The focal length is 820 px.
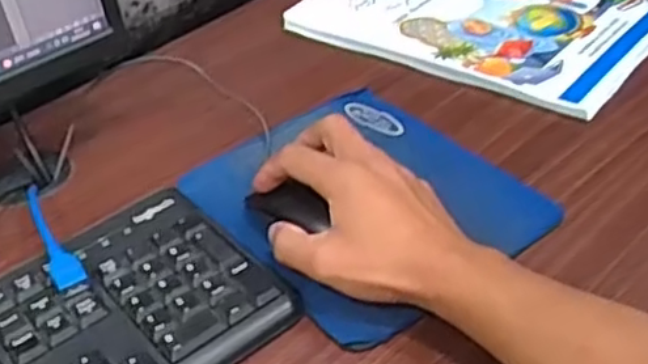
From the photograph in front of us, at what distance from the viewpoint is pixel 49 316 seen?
46.7cm

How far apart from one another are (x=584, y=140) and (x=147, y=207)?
0.31 meters

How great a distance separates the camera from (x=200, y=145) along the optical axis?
610mm

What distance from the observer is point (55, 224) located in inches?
22.30

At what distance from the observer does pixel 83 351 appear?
1.467 ft

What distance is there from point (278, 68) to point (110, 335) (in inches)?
13.49

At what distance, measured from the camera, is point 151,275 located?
48.5cm

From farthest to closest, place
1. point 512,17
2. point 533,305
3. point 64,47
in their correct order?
point 512,17
point 64,47
point 533,305

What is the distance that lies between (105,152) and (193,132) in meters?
0.07

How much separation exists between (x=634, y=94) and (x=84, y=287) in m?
0.41

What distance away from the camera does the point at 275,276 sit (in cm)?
48.2

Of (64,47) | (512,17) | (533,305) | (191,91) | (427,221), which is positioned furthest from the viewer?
(512,17)

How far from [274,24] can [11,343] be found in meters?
0.42

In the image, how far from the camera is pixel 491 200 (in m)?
0.55

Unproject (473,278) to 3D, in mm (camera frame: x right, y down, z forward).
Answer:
(76, 49, 419)

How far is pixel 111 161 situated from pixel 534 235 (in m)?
0.31

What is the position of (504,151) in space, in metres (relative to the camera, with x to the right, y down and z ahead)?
(0.135, -0.023, 0.610)

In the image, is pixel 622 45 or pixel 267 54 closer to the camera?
pixel 622 45

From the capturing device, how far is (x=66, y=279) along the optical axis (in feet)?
1.57

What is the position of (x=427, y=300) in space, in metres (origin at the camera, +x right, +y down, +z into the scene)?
(0.054, 0.062, 0.429)

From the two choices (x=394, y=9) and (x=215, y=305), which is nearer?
(x=215, y=305)

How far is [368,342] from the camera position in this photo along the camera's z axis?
1.488 feet
